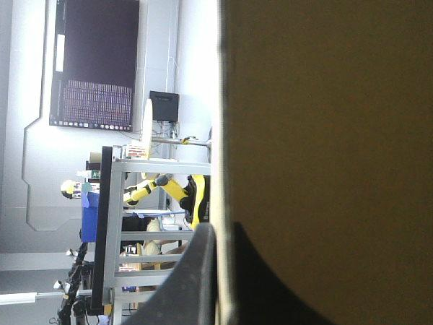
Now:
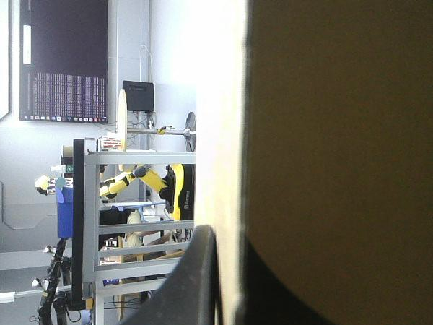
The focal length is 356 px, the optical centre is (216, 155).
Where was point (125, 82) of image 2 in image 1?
[151, 92]
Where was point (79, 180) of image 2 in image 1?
[105, 186]
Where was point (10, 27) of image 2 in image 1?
[45, 35]
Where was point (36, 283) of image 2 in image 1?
[58, 285]
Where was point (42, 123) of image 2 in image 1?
[71, 129]
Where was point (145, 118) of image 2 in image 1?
[169, 128]
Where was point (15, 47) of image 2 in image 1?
[49, 55]
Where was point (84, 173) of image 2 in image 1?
[110, 179]
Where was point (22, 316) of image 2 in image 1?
[42, 318]
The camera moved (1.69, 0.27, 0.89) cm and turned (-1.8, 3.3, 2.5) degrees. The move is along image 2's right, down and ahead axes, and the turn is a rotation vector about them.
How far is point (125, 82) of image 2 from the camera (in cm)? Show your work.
Same point in image 1: (151, 92)
Lens distortion: small
Corrected for the turn = (151, 92) rotated by (1.8, -3.3, -2.5) degrees = (126, 83)
Shift in x = 126 − 125 = 1 px, too small to triangulate
Depth by eye ≈ 648.9 cm
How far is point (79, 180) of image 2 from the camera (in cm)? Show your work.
Same point in image 1: (105, 186)
Lens distortion: small
Corrected for the turn = (105, 186) rotated by (1.8, -3.3, -2.5) degrees = (84, 181)
Shift in x = 84 − 79 = 5 px, too small to triangulate
Depth by eye ≈ 178.4 cm
